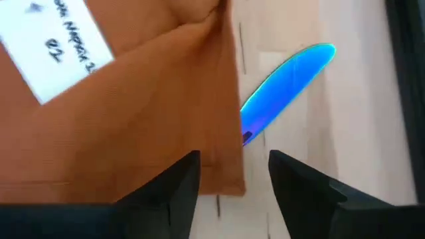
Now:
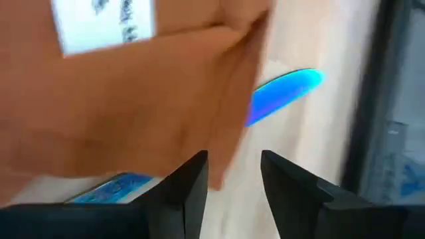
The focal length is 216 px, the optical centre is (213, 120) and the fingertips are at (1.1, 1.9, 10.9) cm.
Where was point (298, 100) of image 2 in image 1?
[313, 81]
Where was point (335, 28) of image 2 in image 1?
out of view
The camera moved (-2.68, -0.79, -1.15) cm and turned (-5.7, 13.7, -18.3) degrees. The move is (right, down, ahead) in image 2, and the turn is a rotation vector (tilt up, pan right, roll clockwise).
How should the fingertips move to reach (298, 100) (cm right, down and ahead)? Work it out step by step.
Same point in image 1: (313, 81)
Lens distortion: small
Corrected for the turn = (313, 81) rotated by (5.7, -13.7, 18.3) degrees = (267, 86)
Shift in x = 267 - 298 = -31 px
Pixels from centre = 267 - 213 = 54 px
Depth = (focal length * move right - pixels from centre * move ahead) / shift = (216 * (-2.68) - 54 * (-1.15)) / (-31) = (-578.88 - (-62.1)) / (-31) = -516.78 / (-31) = 16.7 cm
Right of the camera = (x - centre x) * depth / focal length = (298 - 213) * 16.7 / 216 = 6.6 cm
Down from the camera = (y - centre y) * depth / focal length = (100 - 120) * 16.7 / 216 = -1.5 cm
Offset = (right, down, depth) - fingertips = (6.6, -1.5, 16.7) - (1.1, 1.9, 10.9) = (5.5, -3.4, 5.8) cm
Is that point where the fingertips would close? no
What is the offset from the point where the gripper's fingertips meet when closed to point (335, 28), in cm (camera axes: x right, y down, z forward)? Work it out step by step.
Same point in image 1: out of view, so can't triangulate
Estimated depth: about 17.7 cm
Right of the camera = (x - centre x) * depth / focal length = (335 - 213) * 17.7 / 216 = 10.0 cm
Down from the camera = (y - centre y) * depth / focal length = (28 - 120) * 17.7 / 216 = -7.5 cm
Offset = (right, down, depth) - fingertips = (10.0, -7.5, 17.7) - (1.1, 1.9, 10.9) = (8.9, -9.4, 6.8) cm
Is that point where the fingertips would close? no
